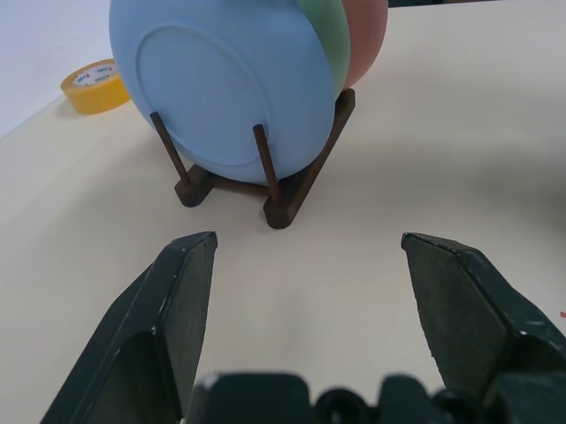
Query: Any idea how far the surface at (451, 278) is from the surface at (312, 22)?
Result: ~21 cm
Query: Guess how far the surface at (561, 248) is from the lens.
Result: ~23 cm
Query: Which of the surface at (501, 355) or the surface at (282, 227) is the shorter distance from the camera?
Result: the surface at (501, 355)
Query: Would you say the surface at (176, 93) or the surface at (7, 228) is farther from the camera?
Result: the surface at (7, 228)
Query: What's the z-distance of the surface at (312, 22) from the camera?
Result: ~23 cm
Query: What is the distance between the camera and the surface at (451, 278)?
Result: ~8 cm
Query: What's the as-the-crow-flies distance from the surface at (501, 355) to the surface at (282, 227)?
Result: ~23 cm
